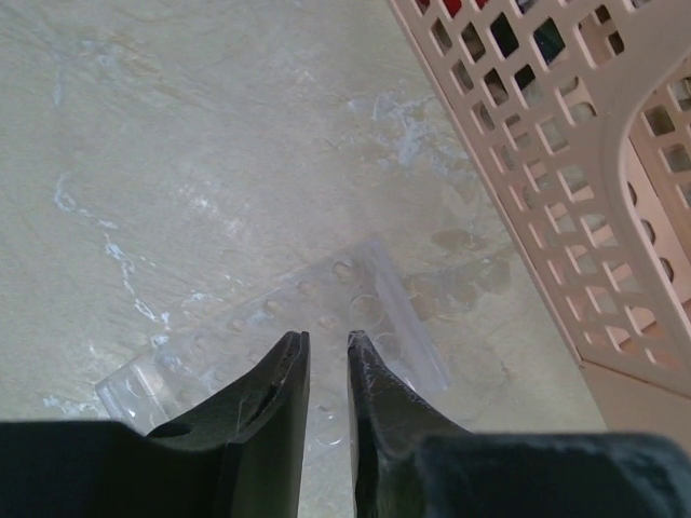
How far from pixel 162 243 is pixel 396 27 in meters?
0.16

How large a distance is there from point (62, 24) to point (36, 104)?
39 millimetres

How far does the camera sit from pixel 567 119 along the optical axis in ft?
0.52

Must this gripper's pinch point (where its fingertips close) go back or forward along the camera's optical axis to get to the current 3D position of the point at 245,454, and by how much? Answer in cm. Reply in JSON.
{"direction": "back", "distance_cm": 8.9}

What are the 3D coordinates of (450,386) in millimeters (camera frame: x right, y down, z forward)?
(55, 67, 240)

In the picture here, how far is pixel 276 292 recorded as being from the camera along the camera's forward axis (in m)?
0.23

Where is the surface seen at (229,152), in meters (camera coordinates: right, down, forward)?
(-0.056, -0.051, 0.226)

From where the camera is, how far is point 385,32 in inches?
9.16

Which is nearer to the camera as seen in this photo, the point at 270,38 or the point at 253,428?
the point at 253,428

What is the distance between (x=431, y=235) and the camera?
9.34 inches

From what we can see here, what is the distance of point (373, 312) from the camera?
9.22 inches

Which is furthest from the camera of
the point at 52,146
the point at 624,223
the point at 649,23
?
the point at 52,146

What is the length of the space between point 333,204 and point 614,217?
12.4 centimetres

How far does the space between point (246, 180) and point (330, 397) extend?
0.12m

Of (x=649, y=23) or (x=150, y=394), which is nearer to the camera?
(x=649, y=23)

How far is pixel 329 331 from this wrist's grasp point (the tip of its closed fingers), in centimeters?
8.5

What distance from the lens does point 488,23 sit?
0.17 meters

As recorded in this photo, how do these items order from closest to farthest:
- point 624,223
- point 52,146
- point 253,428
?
point 253,428 < point 624,223 < point 52,146

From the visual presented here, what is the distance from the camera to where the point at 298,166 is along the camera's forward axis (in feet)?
0.75

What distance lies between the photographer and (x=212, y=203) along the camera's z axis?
225 mm

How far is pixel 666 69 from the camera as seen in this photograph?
0.379 feet

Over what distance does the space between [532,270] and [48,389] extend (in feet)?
0.80

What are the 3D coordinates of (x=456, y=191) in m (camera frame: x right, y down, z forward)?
(0.057, -0.035, 0.238)

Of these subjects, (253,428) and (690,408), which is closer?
(253,428)

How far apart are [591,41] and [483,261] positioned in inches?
4.63

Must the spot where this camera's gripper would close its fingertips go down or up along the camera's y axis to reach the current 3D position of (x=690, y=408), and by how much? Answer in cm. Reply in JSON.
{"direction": "down", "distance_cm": 3.1}

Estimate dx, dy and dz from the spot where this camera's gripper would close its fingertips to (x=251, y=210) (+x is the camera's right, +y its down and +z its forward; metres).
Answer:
(-0.040, -0.050, 0.079)
